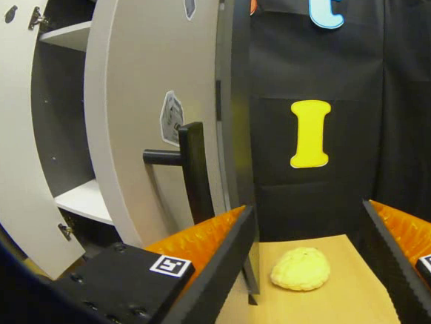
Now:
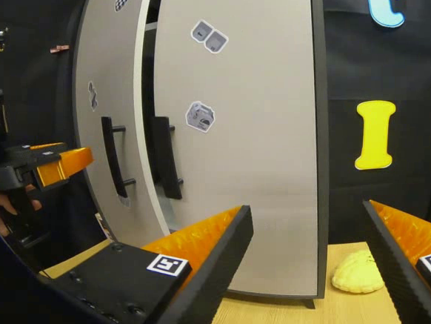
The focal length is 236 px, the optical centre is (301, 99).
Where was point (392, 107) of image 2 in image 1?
[327, 107]
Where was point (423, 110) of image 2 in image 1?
[360, 110]
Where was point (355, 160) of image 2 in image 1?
[290, 158]
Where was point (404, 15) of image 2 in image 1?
[344, 16]
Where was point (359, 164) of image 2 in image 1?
[294, 162]
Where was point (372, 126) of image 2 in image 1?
[307, 125]
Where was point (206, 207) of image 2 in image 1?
hidden
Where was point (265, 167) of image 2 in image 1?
hidden
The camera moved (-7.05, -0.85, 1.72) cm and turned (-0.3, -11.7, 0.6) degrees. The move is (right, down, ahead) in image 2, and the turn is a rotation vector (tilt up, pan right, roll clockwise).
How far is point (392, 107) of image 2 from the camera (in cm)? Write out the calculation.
Match in image 1: (327, 107)
Lens distortion: too large to triangulate
Depth by eye ≈ 92.0 cm
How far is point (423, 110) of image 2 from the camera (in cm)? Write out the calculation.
Match in image 1: (360, 110)
Lens distortion: too large to triangulate
Depth by eye ≈ 92.8 cm
